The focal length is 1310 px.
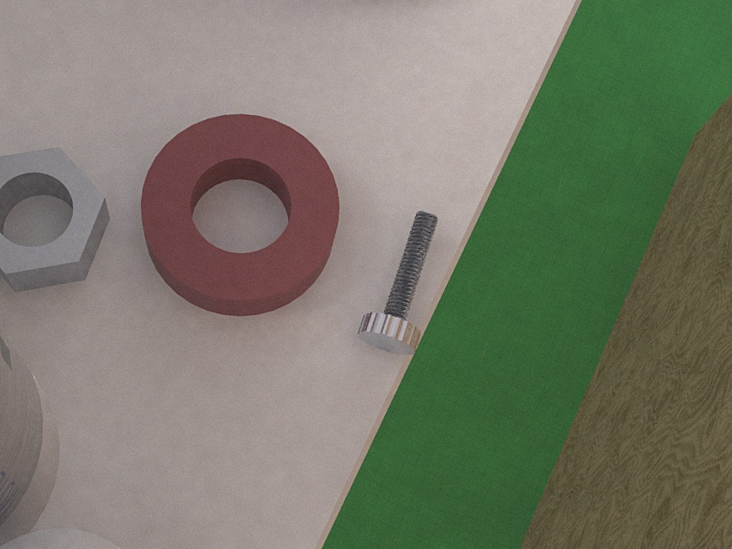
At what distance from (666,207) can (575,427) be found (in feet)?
0.71

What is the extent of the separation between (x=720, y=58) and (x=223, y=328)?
2.919ft

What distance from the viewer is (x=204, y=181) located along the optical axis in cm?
42.5

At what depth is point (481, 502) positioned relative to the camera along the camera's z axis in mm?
1060

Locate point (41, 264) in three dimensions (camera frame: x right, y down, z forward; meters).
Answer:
(-0.099, -0.003, 0.402)

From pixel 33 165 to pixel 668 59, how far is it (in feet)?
2.91

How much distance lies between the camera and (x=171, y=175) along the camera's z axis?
416 millimetres

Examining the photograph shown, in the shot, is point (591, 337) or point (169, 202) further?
point (591, 337)

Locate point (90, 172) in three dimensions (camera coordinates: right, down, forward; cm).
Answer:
(-9.1, -3.4, 43.3)

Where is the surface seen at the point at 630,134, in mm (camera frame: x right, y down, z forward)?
(236, -125, 1170)

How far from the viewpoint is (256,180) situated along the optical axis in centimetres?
43.7

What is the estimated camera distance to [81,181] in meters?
0.41

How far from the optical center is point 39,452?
36.5cm

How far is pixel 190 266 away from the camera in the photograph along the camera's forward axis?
40.8 cm

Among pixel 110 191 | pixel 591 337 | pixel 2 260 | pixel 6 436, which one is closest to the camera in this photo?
pixel 6 436

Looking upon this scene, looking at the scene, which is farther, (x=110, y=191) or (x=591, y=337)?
(x=591, y=337)

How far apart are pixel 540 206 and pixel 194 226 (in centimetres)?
75.9

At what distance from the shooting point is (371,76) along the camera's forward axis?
0.45 meters

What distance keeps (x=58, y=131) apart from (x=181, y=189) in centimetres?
5.3

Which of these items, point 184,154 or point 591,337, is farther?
point 591,337

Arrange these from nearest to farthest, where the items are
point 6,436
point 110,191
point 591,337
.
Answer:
point 6,436 < point 110,191 < point 591,337

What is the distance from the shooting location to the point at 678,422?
0.74 meters

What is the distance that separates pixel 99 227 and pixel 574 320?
2.449 feet
